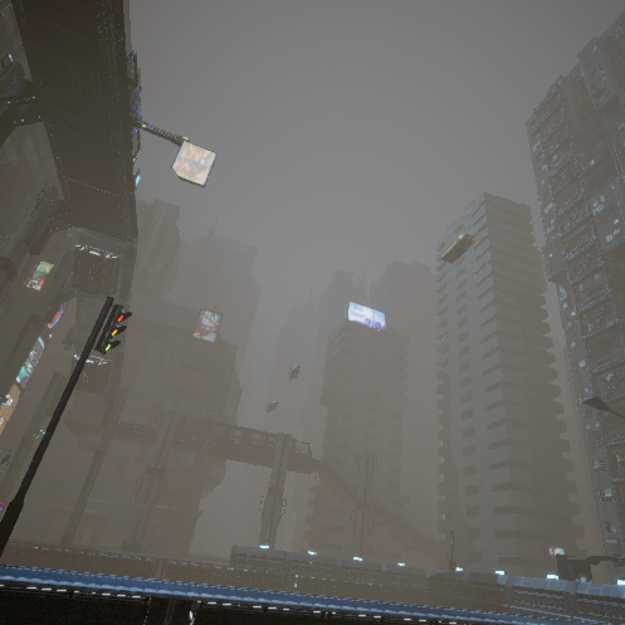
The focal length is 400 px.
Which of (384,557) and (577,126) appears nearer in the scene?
(577,126)

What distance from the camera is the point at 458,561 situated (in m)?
54.8

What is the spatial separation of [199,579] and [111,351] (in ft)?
87.2

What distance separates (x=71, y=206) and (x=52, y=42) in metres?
13.9

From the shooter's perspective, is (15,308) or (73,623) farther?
(15,308)

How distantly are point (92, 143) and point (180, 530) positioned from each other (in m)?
56.1

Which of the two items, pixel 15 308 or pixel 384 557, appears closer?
pixel 15 308

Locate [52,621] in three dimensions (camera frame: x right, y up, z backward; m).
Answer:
(-7.02, -8.44, -10.67)

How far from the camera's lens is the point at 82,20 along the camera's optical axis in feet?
81.6

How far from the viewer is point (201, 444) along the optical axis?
5833 centimetres

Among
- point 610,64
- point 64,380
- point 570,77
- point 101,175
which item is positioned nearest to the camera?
point 101,175

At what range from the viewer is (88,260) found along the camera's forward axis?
40093 mm

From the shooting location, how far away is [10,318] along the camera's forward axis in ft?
171

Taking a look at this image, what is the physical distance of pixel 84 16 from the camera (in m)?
24.7

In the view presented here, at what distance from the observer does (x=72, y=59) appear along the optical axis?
87.9 feet

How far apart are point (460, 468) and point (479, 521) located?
349 inches

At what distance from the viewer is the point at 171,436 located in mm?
55616

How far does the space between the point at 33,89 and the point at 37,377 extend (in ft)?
216

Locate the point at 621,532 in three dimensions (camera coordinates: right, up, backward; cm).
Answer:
(3049, -2175, -3568)

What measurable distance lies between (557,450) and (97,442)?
242 feet

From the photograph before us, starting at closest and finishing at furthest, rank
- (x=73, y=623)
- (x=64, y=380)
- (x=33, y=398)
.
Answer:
(x=73, y=623)
(x=64, y=380)
(x=33, y=398)

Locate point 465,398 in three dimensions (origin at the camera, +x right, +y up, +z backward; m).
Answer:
(26.56, -15.02, -66.41)

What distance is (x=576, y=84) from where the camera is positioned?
64454 millimetres
